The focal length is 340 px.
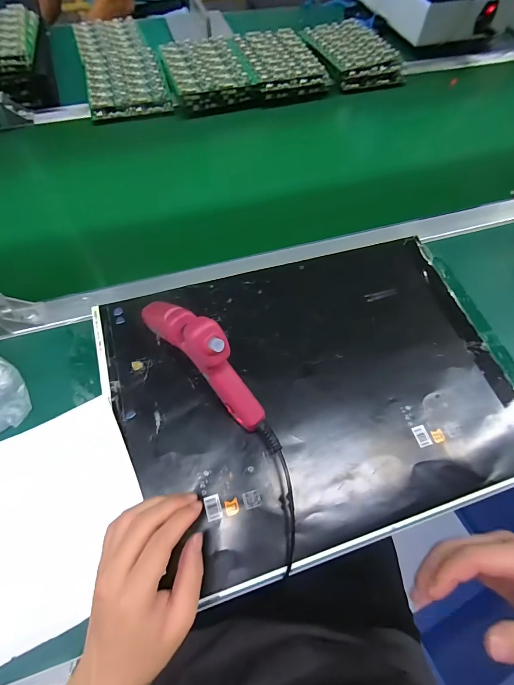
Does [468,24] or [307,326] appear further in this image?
[468,24]

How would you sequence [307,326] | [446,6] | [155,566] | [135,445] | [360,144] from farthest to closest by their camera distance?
[360,144], [446,6], [307,326], [135,445], [155,566]

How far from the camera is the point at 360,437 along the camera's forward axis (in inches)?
15.54

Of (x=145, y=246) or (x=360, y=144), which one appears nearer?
(x=360, y=144)

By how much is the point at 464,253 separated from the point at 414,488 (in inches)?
14.36

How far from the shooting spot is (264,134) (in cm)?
107.8

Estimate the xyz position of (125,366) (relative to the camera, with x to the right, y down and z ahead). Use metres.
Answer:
(-0.162, 0.030, 0.413)

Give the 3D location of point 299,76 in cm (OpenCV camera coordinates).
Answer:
(8.4, -52.6, 66.4)

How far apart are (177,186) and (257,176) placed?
270 mm

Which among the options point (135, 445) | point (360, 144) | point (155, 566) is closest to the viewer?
point (155, 566)

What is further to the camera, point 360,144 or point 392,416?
point 360,144

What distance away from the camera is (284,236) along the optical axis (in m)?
1.153

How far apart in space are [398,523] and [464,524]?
868 millimetres

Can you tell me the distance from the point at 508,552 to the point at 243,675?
0.297m

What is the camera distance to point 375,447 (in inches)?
15.38

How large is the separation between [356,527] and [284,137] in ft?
3.660

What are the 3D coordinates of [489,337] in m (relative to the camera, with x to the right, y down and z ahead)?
(0.322, -0.006, 0.465)

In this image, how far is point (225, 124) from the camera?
1072mm

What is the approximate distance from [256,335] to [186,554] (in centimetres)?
24.9

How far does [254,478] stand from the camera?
0.369 metres

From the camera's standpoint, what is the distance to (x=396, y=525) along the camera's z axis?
357 millimetres

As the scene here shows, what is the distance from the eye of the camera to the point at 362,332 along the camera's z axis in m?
0.453

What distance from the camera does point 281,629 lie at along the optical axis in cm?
37.4
